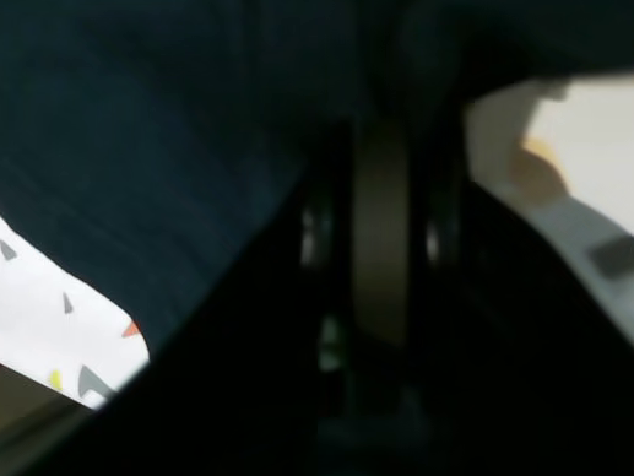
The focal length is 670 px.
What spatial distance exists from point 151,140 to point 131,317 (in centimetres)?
5.3

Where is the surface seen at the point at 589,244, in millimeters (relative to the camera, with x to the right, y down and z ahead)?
(44, 1, 104)

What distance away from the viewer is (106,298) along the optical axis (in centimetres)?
19.2

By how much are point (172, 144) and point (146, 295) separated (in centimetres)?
4.3

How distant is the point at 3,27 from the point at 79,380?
0.102 meters

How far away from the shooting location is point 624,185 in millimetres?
98

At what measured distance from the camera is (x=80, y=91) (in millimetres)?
160

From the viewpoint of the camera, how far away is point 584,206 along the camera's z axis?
0.103m

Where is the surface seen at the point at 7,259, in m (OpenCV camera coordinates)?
(-0.097, 0.007, 0.228)

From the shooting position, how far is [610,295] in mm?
105

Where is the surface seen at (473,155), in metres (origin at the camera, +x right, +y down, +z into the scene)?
(0.025, -0.013, 0.105)

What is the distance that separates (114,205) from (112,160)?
0.45 inches

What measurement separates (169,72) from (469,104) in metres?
0.068

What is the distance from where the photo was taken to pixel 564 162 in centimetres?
10.2

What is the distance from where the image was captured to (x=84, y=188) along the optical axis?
0.172 metres

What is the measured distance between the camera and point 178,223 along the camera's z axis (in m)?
0.157

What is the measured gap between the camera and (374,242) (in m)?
0.090

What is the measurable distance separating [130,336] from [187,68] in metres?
0.082
